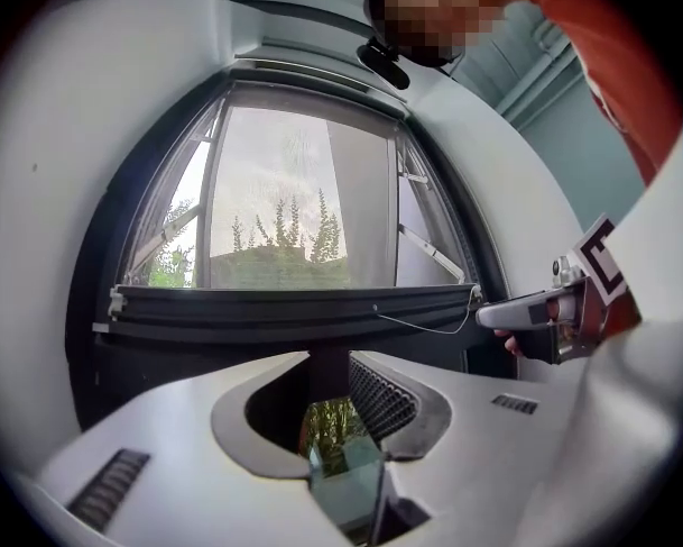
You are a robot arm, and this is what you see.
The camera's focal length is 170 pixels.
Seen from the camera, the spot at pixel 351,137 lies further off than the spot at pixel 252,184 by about 113 millimeters.
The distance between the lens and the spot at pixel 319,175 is 551 millimeters.
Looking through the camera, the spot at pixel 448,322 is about 278 millimeters away.
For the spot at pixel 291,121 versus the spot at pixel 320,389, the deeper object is the spot at pixel 291,121.
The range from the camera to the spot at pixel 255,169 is 463 millimeters.
